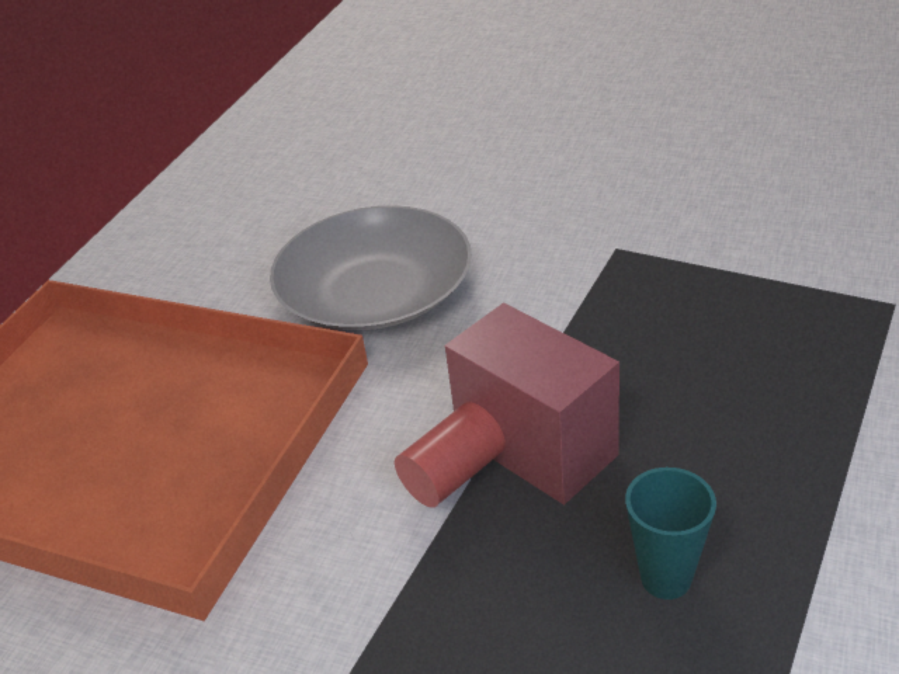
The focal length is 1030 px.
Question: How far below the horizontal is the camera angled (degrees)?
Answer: 40

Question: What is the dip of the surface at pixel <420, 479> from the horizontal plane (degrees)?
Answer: 89

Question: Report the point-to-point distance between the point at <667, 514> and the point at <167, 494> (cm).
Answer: 33

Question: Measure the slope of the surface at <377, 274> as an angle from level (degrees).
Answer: 0

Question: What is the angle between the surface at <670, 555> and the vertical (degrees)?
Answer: 8

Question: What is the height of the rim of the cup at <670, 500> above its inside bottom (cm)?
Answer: 7

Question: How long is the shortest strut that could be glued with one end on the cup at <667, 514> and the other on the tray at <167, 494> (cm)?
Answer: 23

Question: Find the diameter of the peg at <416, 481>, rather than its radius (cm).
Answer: 4

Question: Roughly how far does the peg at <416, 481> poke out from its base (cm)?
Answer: 6

